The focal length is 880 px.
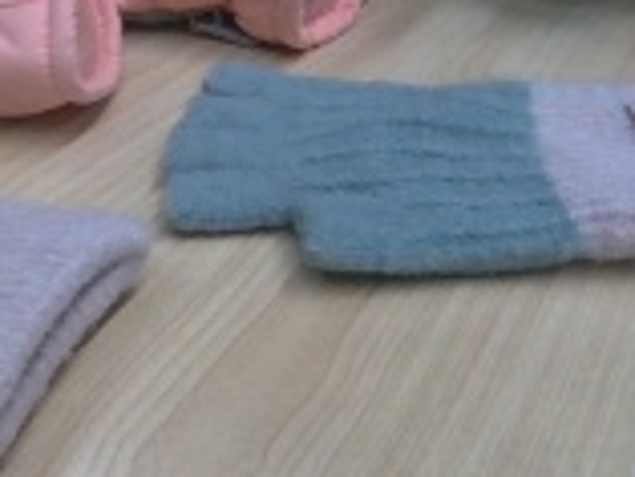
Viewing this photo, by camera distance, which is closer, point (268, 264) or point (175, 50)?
point (268, 264)

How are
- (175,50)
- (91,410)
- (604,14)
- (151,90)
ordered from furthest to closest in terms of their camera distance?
(604,14)
(175,50)
(151,90)
(91,410)

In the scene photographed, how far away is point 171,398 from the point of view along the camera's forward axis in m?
0.183

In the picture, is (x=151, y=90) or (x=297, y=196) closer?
(x=297, y=196)

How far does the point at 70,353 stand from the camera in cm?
19.1

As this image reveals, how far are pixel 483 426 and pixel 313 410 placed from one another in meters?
0.034

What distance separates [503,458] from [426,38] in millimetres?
215

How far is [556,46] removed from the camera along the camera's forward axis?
35.1cm

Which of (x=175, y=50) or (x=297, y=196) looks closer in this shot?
(x=297, y=196)

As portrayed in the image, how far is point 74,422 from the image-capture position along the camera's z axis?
17.4cm

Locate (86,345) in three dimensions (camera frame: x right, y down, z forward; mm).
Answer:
(-53, 24, 195)

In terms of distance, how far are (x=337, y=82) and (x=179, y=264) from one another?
103 mm

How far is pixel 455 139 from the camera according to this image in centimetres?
26.2

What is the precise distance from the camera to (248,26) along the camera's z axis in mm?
330

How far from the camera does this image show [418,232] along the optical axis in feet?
0.742

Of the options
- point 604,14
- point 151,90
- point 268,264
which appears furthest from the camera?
point 604,14

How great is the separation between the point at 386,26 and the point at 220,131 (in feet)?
0.405

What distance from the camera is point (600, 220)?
0.232 meters

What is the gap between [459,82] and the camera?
319 millimetres

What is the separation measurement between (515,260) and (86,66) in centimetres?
14.2

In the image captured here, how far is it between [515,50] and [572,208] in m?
0.129

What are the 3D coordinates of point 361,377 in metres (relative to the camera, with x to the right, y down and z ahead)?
(0.009, 0.030, 0.193)

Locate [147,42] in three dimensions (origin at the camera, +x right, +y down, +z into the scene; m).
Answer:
(-0.067, -0.077, 0.343)
